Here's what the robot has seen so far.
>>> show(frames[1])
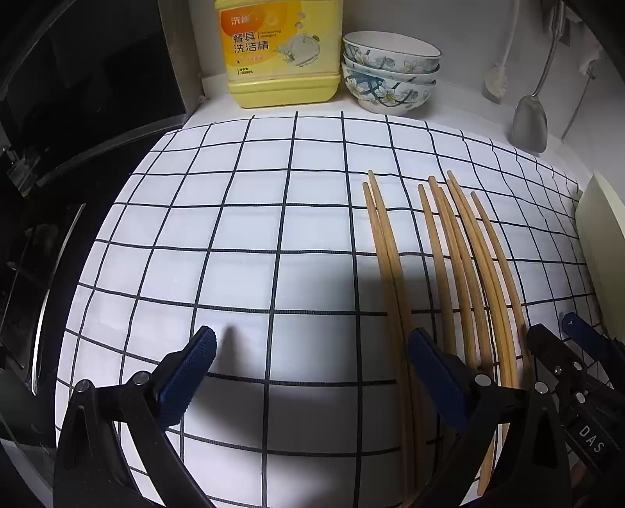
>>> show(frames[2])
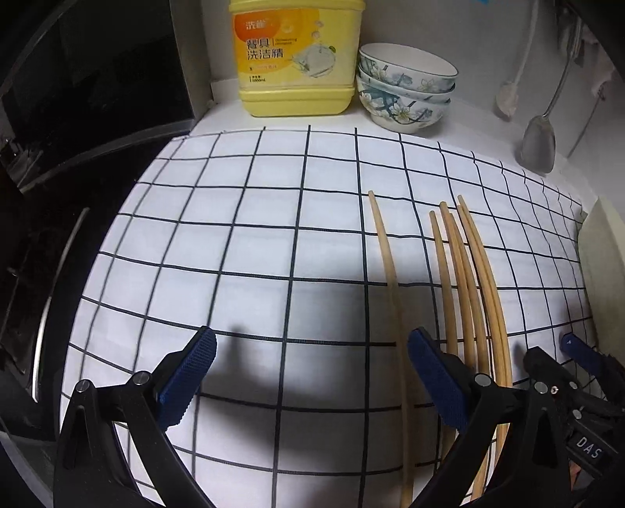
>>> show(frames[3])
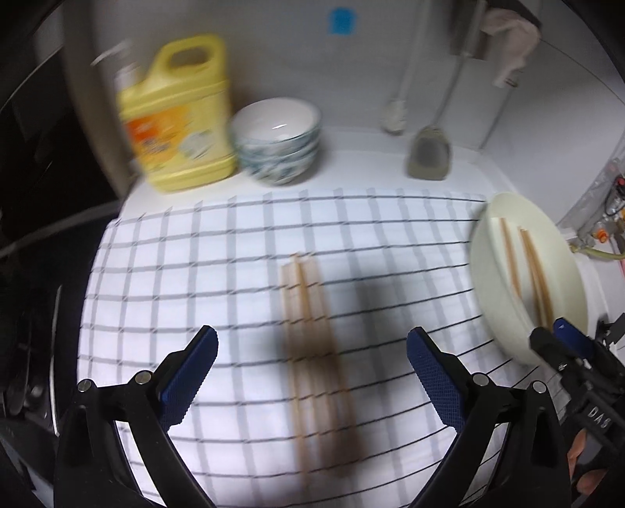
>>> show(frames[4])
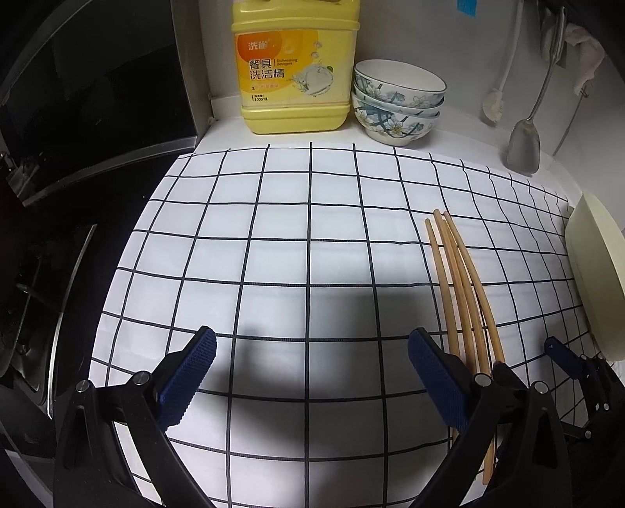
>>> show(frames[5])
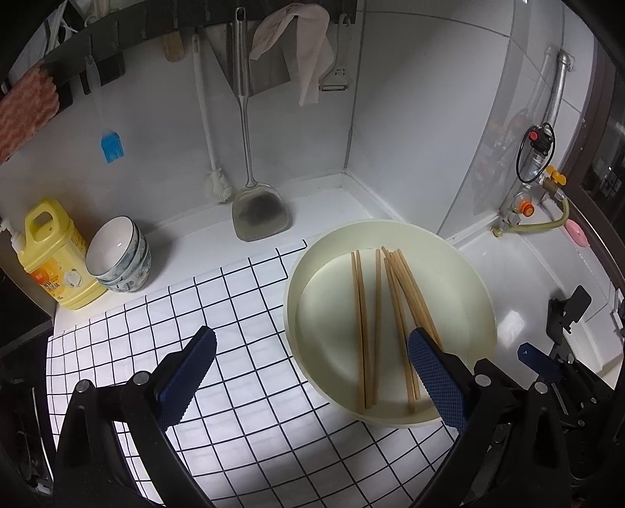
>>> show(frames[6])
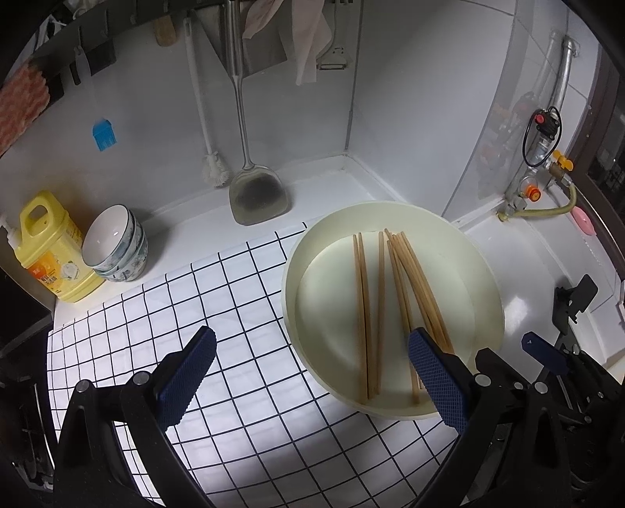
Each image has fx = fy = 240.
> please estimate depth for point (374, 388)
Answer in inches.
roughly 9.5 in
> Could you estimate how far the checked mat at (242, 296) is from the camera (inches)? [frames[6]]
roughly 12.9 in
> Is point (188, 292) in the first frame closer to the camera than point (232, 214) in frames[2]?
yes
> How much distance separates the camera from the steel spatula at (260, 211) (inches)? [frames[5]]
roughly 15.1 in
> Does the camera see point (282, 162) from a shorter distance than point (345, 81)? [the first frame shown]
yes
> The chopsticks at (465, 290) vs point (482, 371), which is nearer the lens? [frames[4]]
point (482, 371)
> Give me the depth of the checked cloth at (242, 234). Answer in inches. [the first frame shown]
roughly 6.1 in
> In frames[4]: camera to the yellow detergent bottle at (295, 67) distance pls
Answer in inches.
roughly 7.8 in
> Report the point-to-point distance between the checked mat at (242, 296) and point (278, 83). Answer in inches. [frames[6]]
roughly 13.5 in
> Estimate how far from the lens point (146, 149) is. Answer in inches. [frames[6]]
roughly 11.0 in
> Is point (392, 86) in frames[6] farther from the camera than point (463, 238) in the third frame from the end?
yes
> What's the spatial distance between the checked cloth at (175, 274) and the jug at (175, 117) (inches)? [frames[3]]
roughly 7.5 in
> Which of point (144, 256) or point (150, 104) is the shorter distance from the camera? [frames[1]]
point (144, 256)
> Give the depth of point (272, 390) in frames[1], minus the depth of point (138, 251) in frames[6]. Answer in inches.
-7.7 in
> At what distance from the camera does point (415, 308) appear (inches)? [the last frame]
roughly 11.8 in
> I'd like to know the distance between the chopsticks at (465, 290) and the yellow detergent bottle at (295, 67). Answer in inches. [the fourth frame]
roughly 10.9 in
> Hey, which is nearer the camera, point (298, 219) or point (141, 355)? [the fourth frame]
point (141, 355)
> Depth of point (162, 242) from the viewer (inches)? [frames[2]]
roughly 6.1 in
